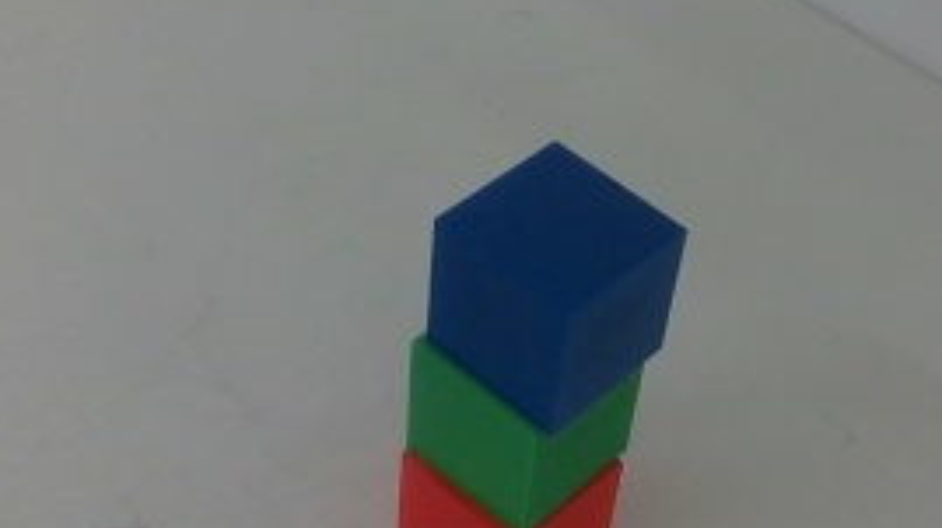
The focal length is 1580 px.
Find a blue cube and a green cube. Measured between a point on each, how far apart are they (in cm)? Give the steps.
Blue cube: at (555, 250), depth: about 42.6 cm
Green cube: at (513, 466), depth: about 46.1 cm
Gap across the image: about 6.5 cm
Depth gap = 46.1 - 42.6 = 3.5 cm
Distance = sqrt(gap across the image^2 + depth gap^2) = sqrt(6.5^2 + 3.5^2) = 7.4 cm
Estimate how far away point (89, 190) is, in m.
0.632
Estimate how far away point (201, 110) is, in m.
0.672
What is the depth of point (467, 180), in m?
0.666
